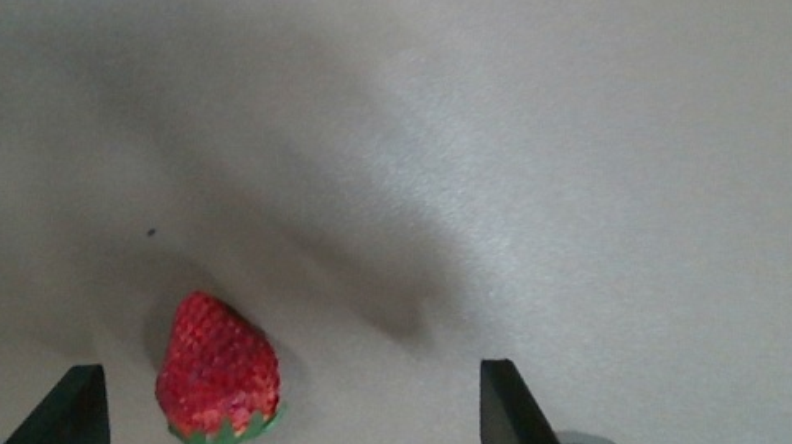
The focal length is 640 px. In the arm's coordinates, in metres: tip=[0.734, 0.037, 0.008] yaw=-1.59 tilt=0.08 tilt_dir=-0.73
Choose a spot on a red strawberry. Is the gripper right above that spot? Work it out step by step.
Red strawberry: pixel (219, 377)
Where the gripper would land: (296, 370)
Gap right in the image ≈ -0.018 m
Gap up in the image ≈ 0.008 m
Image right, in the arm's axes = (cos(yaw), sin(yaw)) = (cos(-1.59), sin(-1.59)) = (-0.019, -1.000)
Image up, in the arm's axes = (-sin(yaw), cos(yaw)) = (1.000, -0.019)
Move = gap right × image right + gap up × image up = -0.018 × (-0.019, -1.000) + 0.008 × (1.000, -0.019) = (0.008, 0.018) m
New position = tip + move = (0.734, 0.037) + (0.008, 0.018) = (0.742, 0.055) m
Distance to move = √(0.008² + 0.018²) = 0.01970 m
Lined up (within 0.02 m)? 0.01970 < 0.02, so yes
